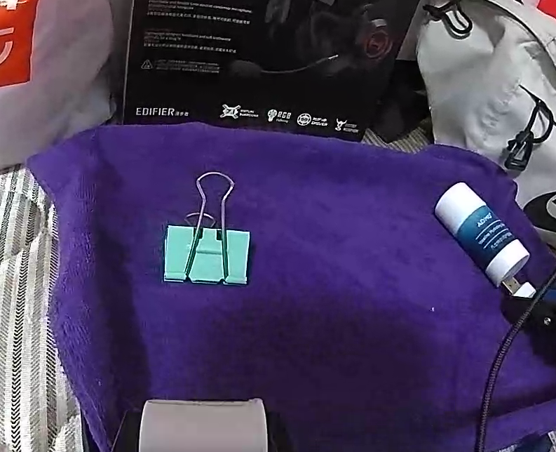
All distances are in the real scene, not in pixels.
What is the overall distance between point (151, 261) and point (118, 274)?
0.083ft

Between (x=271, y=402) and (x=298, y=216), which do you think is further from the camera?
(x=298, y=216)

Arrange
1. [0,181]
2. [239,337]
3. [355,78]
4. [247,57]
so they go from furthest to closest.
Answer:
[355,78] > [247,57] > [0,181] > [239,337]

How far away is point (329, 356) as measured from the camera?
0.20 meters

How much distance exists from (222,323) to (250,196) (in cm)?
9.7

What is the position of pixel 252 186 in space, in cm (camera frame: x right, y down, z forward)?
(-1.5, -2.5, 27.2)

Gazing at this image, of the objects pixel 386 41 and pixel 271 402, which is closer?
pixel 271 402

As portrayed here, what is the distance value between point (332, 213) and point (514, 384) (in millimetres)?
161

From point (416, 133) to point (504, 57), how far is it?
6.33 inches

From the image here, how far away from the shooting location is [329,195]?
0.29m

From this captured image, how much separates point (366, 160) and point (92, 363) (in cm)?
23.2

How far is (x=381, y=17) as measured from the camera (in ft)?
0.99

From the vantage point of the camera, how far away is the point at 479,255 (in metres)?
0.29

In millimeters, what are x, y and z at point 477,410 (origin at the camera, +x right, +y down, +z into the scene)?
(113, 92, 202)

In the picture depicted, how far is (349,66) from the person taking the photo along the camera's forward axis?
32.7 centimetres

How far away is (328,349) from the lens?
20.3 centimetres

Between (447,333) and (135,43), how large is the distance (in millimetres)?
267

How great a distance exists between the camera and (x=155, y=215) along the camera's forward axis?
9.17 inches

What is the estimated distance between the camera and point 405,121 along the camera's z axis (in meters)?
0.42

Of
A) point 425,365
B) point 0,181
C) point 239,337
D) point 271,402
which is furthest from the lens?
point 0,181

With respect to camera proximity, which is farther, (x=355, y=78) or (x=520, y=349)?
(x=355, y=78)

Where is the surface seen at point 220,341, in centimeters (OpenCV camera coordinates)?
(-2.6, 5.2, 18.8)

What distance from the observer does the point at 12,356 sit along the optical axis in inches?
6.13
